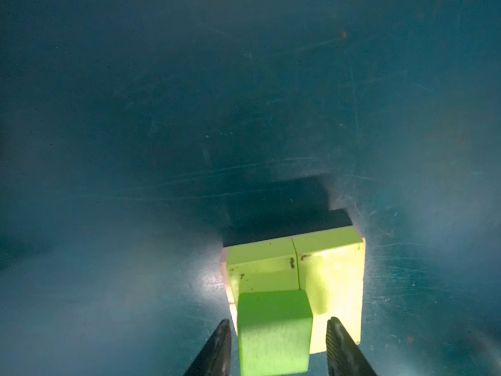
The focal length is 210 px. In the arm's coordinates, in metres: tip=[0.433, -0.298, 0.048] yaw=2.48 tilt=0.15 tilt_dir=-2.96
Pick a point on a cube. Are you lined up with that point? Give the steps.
Cube: pixel (273, 328)
Going straight down, the gripper lands at: (276, 327)
Error right in the image ≈ -0.002 m
Error up in the image ≈ 0.007 m
Image right, in the arm's axes = (cos(yaw), sin(yaw)) = (cos(2.48), sin(2.48)) = (-0.789, 0.614)
Image up, in the arm's axes = (-sin(yaw), cos(yaw)) = (-0.614, -0.789)
Move = error right · image right + error up · image up = -0.002 · (-0.789, 0.614) + 0.007 · (-0.614, -0.789) = (-0.003, -0.007) m
Goal = tip + move = (0.433, -0.298) + (-0.003, -0.007) = (0.430, -0.305) m
Distance to move = √((-0.003)² + (-0.007)²) = 0.008 m
Lined up (within 0.02 m)? 0.008 < 0.02, so yes
